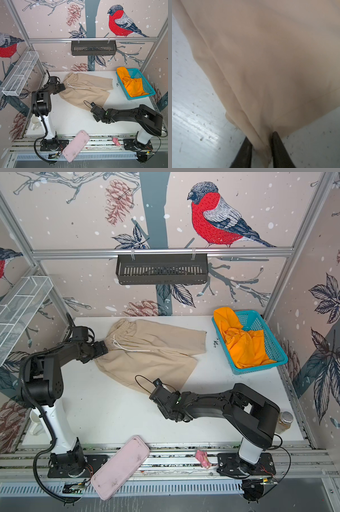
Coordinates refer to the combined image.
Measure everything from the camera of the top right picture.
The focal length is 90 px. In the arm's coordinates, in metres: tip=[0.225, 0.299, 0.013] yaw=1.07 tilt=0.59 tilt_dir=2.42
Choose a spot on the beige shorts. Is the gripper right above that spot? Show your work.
Beige shorts: pixel (274, 58)
Spot straight below the gripper: (262, 136)
Gap right in the picture ~ 0.014 m
Gap up in the picture ~ 0.076 m
Picture right, in the arm's axes = (cos(yaw), sin(yaw)) = (cos(1.07), sin(1.07)) = (0.480, 0.877)
Picture up, in the arm's axes = (-sin(yaw), cos(yaw)) = (-0.877, 0.480)
Move = gap right * picture right + gap up * picture up = 0.014 * (0.480, 0.877) + 0.076 * (-0.877, 0.480) = (-0.060, 0.049) m
New position = tip + move = (0.225, 0.299) + (-0.060, 0.049) = (0.165, 0.348) m
Length of the move = sqrt((-0.060)**2 + 0.049**2) = 0.077 m
Lined up (within 0.02 m)? 0.077 >= 0.02, so no
